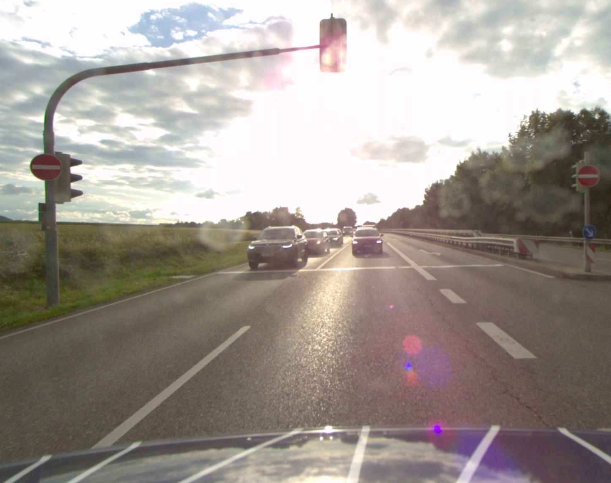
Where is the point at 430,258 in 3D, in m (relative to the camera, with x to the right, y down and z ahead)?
(6.22, 0.86, 18.01)

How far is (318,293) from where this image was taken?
9795mm

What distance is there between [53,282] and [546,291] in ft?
47.8

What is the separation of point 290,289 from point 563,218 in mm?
32251

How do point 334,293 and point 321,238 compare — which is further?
point 321,238

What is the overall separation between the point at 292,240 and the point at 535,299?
422 inches

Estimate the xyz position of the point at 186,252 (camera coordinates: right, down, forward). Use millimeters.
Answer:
(-6385, 634, 22917)

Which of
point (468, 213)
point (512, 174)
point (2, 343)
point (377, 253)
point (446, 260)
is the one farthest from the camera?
point (468, 213)

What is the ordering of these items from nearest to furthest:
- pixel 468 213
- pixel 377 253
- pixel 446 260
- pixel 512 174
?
pixel 446 260
pixel 377 253
pixel 512 174
pixel 468 213

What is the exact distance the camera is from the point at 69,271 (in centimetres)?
1433

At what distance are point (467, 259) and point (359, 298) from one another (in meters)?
9.81

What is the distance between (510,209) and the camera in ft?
142

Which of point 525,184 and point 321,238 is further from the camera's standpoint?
point 525,184

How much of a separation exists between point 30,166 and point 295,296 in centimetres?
640

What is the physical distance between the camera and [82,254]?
15.6 metres

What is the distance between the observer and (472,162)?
189 feet

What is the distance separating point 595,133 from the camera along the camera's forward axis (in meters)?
28.0

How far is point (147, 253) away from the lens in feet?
64.8

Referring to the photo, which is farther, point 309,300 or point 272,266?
point 272,266

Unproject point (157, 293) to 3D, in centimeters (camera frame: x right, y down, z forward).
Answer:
(-387, 140, 1128)

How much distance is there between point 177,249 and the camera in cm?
2188

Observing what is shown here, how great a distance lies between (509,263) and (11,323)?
1415 centimetres

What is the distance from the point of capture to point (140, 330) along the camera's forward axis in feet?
23.5
